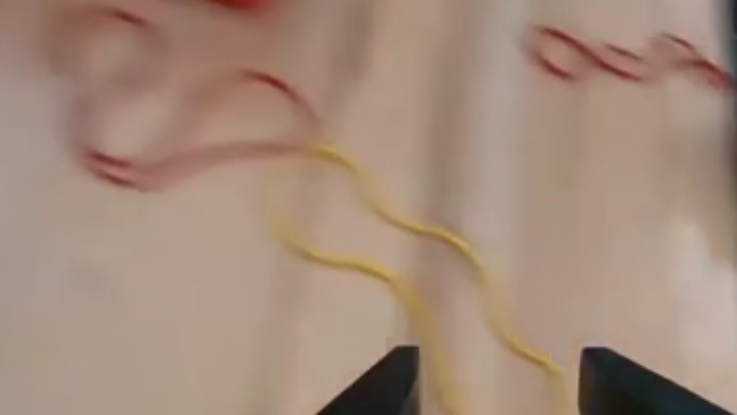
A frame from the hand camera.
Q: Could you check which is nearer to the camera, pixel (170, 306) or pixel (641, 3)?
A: Pixel (170, 306).
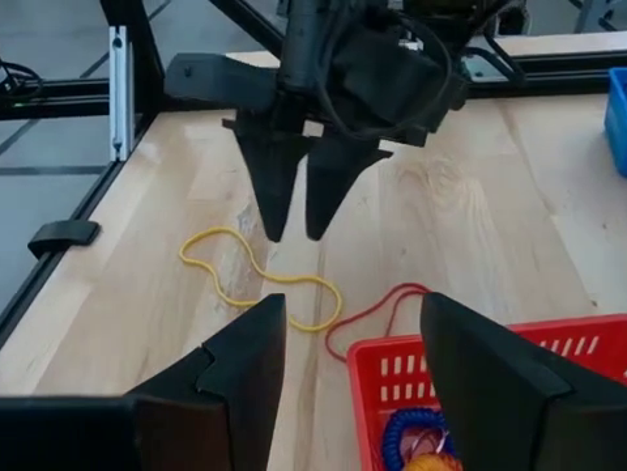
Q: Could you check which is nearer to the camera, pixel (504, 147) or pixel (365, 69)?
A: Pixel (365, 69).
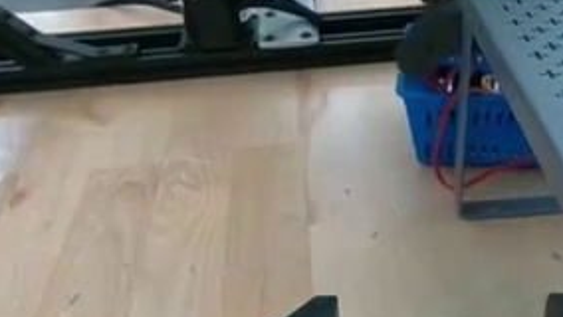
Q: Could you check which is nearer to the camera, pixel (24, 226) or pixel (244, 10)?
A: Pixel (24, 226).
